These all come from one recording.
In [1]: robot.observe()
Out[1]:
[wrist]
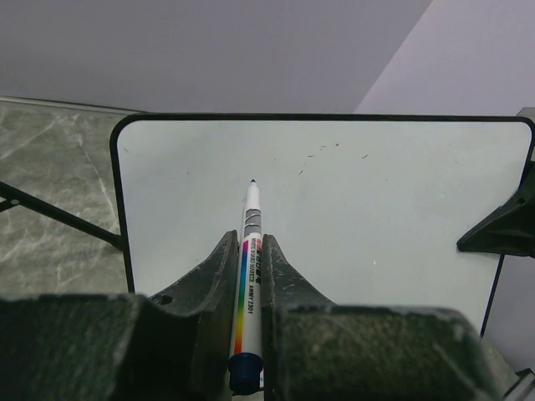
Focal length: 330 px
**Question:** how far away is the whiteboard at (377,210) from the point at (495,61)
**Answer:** 570 mm.

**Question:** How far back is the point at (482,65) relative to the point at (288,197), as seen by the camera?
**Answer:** 376 mm.

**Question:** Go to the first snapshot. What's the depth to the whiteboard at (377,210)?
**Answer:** 322 mm.

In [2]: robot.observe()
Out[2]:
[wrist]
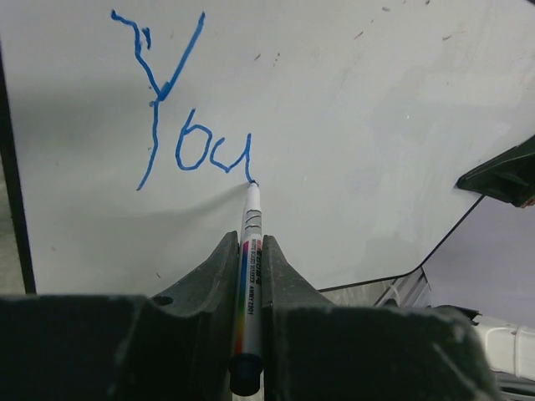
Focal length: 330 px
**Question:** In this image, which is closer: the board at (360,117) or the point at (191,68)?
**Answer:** The point at (191,68).

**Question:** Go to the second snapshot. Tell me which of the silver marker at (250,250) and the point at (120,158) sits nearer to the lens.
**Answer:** The silver marker at (250,250).

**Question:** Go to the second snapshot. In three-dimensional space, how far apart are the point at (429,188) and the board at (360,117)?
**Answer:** 135 mm.

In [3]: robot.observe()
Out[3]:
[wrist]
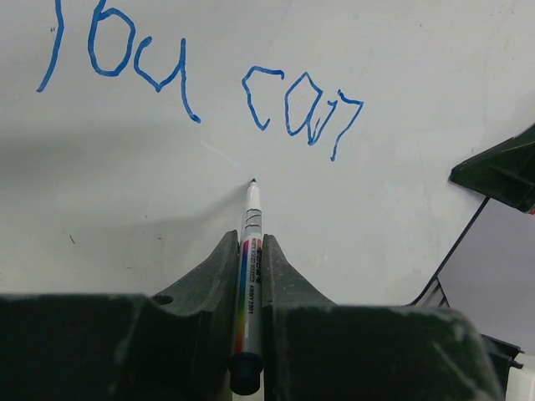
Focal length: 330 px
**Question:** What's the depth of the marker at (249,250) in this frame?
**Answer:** 129 mm.

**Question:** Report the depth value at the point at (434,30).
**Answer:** 198 mm.

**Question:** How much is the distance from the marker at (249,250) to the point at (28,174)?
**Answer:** 120 mm.

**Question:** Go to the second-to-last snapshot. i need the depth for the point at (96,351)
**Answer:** 32 mm.

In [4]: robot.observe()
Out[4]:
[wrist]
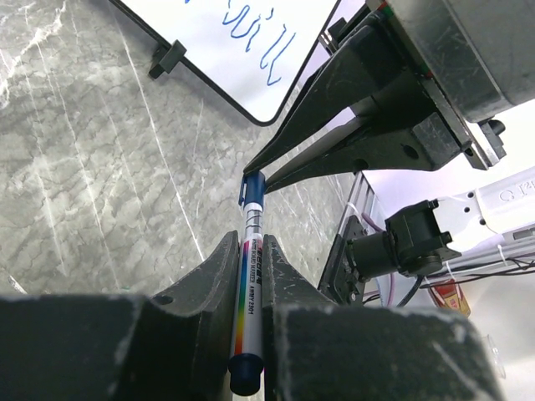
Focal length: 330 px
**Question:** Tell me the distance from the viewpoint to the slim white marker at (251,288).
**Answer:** 112 mm.

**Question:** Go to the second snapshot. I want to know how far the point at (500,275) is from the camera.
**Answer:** 659 mm.

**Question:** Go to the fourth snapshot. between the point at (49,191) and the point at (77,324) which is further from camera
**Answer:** The point at (49,191).

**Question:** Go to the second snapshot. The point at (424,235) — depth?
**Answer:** 355 mm.

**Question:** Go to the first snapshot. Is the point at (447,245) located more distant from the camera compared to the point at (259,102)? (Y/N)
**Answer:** N.

